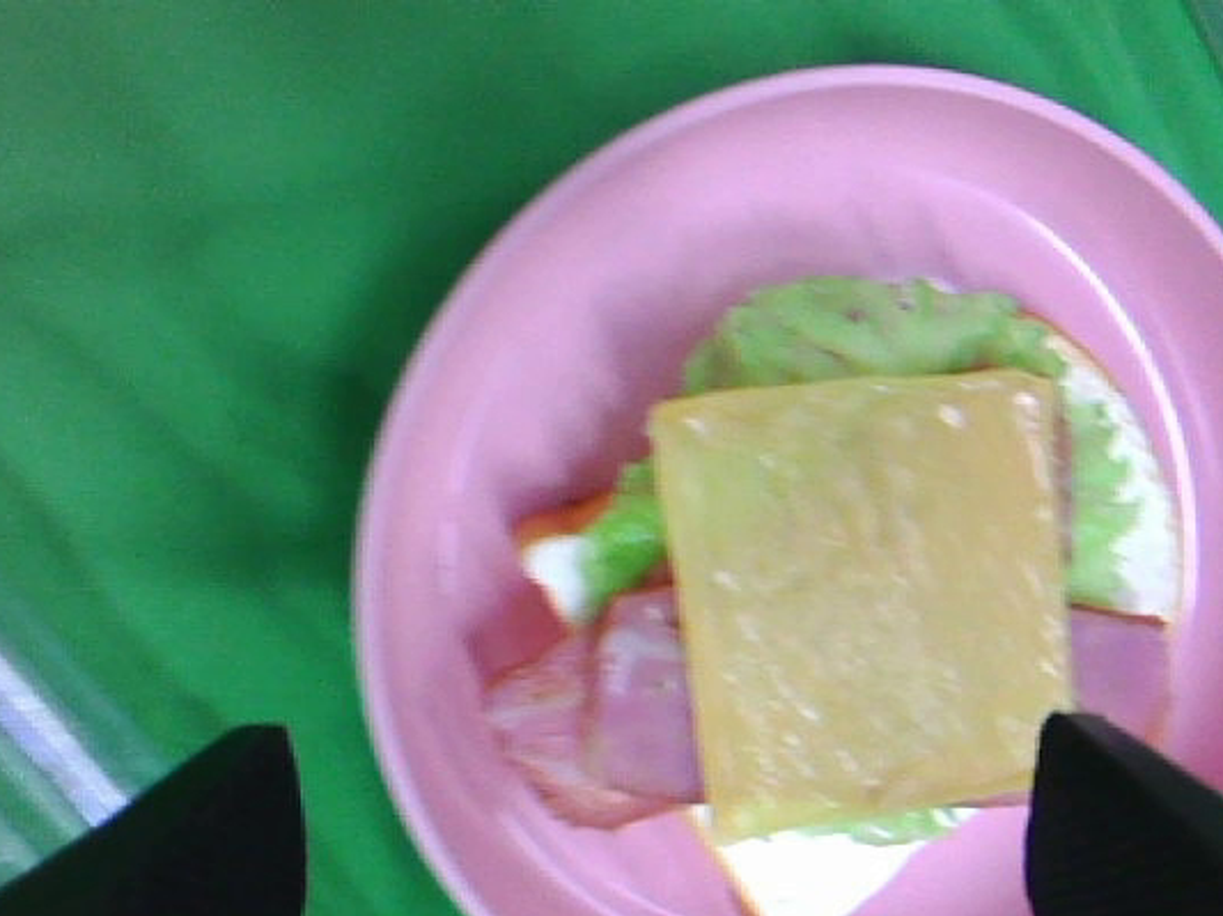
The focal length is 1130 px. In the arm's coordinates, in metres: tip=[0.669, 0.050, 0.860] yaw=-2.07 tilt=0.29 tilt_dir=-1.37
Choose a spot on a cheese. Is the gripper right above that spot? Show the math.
Cheese: at (875, 598)
Spot straight below the gripper: (533, 567)
Error right in the image ≈ 0.067 m
Error up in the image ≈ -0.006 m
Image right, in the arm's axes = (cos(yaw), sin(yaw)) = (cos(-2.07), sin(-2.07)) = (-0.479, -0.878)
Image up, in the arm's axes = (-sin(yaw), cos(yaw)) = (0.878, -0.479)
Move = error right × image right + error up × image up = 0.067 × (-0.479, -0.878) + (-0.006) × (0.878, -0.479) = (-0.037, -0.056) m
New position = tip + move = (0.669, 0.050) + (-0.037, -0.056) = (0.632, -0.006) m
Length of the move = √((-0.037)² + (-0.056)²) = 0.067 m
Lined up (within 0.02 m)? 0.067 ≥ 0.02, so no
